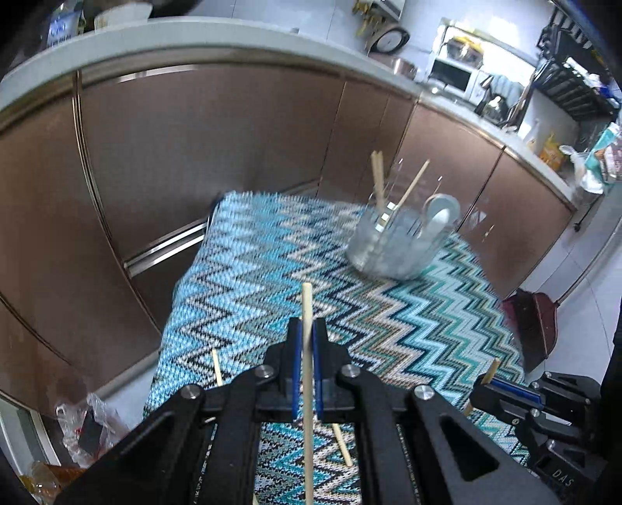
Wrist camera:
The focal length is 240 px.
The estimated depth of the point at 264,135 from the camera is 423 mm.
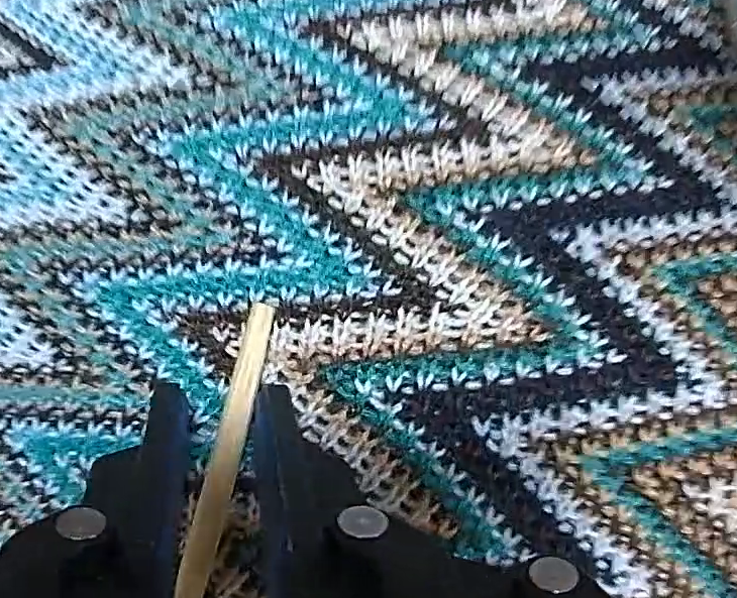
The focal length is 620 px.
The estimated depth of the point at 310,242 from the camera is 133 mm.
